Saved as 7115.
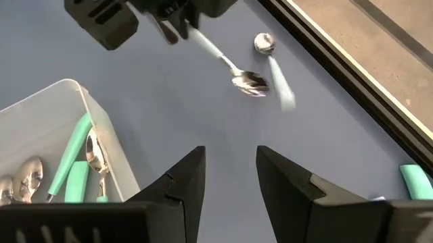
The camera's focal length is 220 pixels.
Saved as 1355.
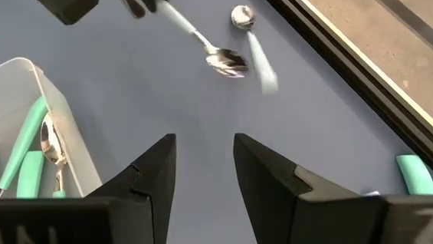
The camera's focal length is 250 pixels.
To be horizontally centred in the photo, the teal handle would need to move left.
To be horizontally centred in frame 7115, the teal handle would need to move left.
